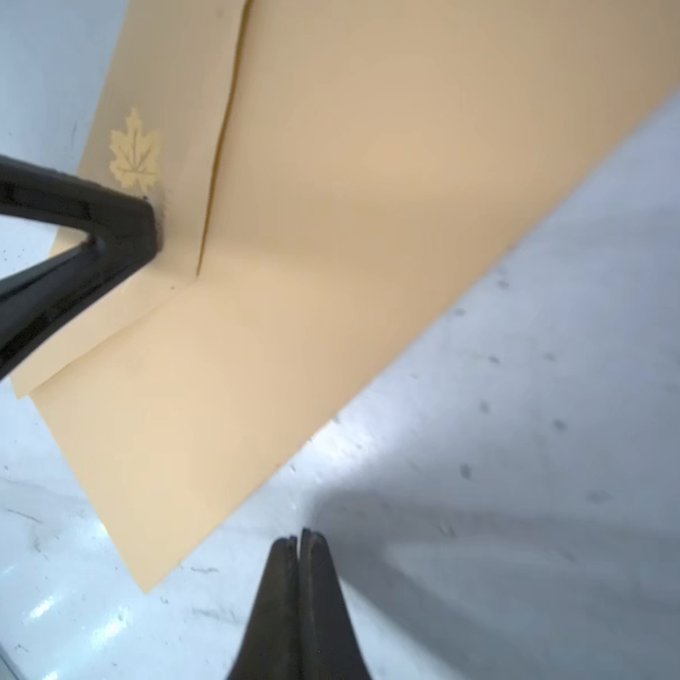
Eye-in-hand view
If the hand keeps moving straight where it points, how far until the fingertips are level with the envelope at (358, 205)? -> 2.1 cm.
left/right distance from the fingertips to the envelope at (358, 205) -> Right: 1.1 cm.
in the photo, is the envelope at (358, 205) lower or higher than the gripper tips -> Higher.
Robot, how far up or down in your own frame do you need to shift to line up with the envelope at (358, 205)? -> Up: 7.5 cm.
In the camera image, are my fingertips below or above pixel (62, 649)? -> Above.
